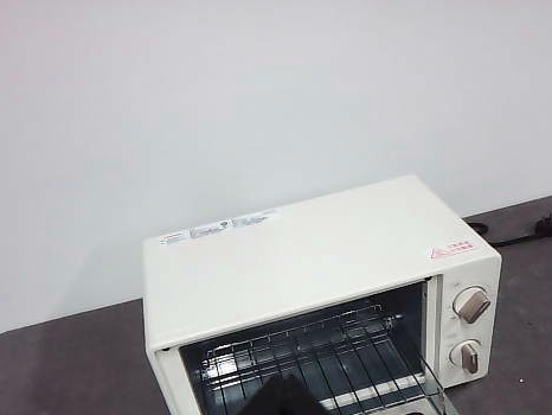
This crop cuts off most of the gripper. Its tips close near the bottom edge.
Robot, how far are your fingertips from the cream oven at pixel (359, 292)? The gap is 405 millimetres.
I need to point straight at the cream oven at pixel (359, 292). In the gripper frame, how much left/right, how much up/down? You'd move 73 millimetres to the right and 119 millimetres down.
